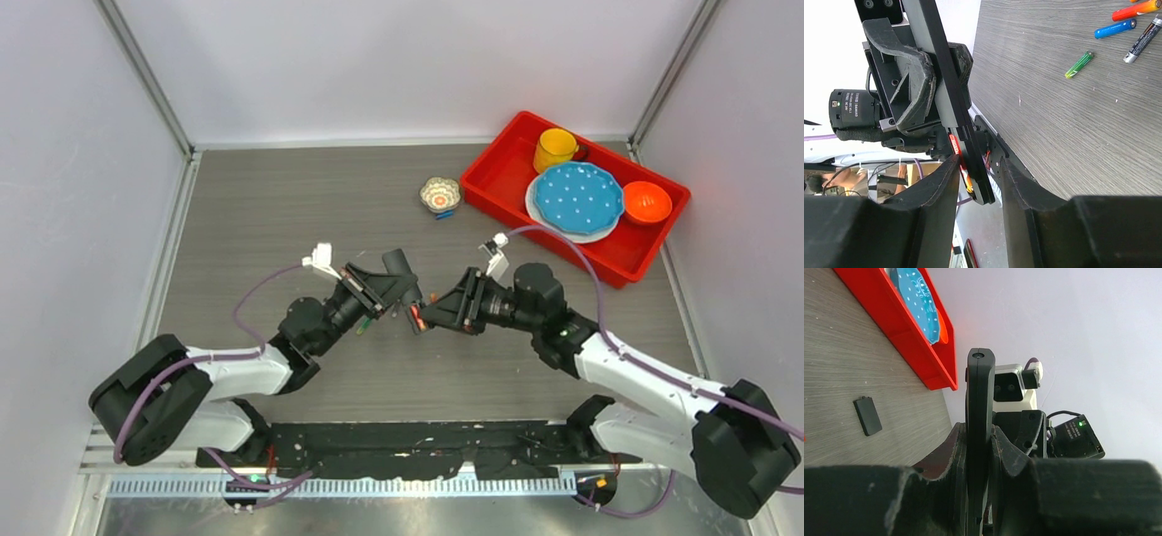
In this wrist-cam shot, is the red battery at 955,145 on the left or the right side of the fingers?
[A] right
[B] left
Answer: B
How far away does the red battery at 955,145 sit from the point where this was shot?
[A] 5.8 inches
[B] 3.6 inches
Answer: A
